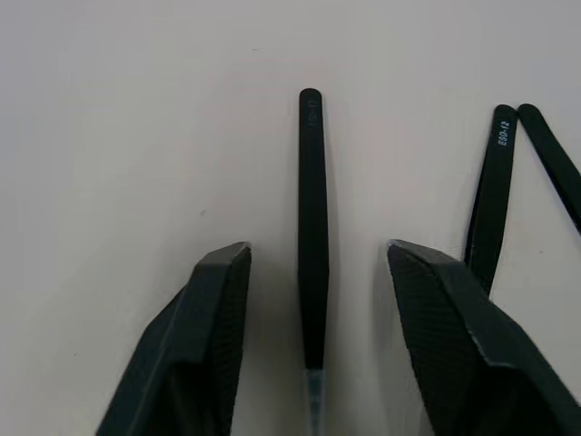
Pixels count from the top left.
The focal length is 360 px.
<question>what is distance between the surface at (310, 390) and the single tweezer located at (310, 263)
Use a full sentence.</question>
<answer>Measured point to point, the surface at (310, 390) and the single tweezer located at (310, 263) are 0.033 m apart.</answer>
<question>Estimate the true distance between the surface at (388, 214) and the surface at (508, 104). Use a full sentence.</question>
<answer>A straight line from the surface at (388, 214) to the surface at (508, 104) would be 0.074 m long.</answer>
<question>Which is closer to where the photo was taken from, the single tweezer located at (310, 263) or the surface at (508, 104)? Use a full sentence.</question>
<answer>Looking at the single tweezer located at (310, 263) and the surface at (508, 104), what sits nearer the lens is the single tweezer located at (310, 263).</answer>
<question>Which has the lower depth value, the surface at (310, 390) or the surface at (372, 179)? Use a full sentence.</question>
<answer>Of the surface at (310, 390) and the surface at (372, 179), the one in front from the camera's view is the surface at (310, 390).</answer>
<question>For this image, determine the depth of the surface at (330, 129). Use a full sentence.</question>
<answer>The range from the camera to the surface at (330, 129) is 0.125 m.</answer>
<question>Say the depth of the surface at (357, 272). Use a full sentence.</question>
<answer>The distance from the camera to the surface at (357, 272) is 0.102 m.</answer>
